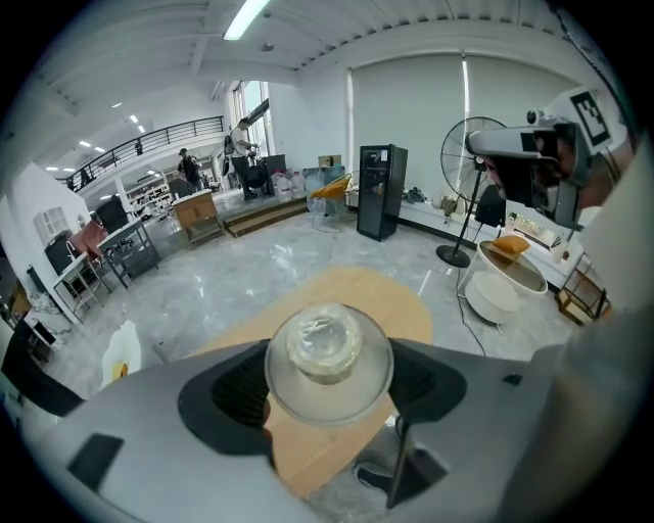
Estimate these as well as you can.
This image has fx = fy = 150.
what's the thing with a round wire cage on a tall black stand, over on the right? a standing fan
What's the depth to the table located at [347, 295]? ~0.58 meters
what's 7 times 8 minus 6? 50
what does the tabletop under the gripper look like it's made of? light wood
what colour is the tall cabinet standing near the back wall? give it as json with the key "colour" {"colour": "black"}
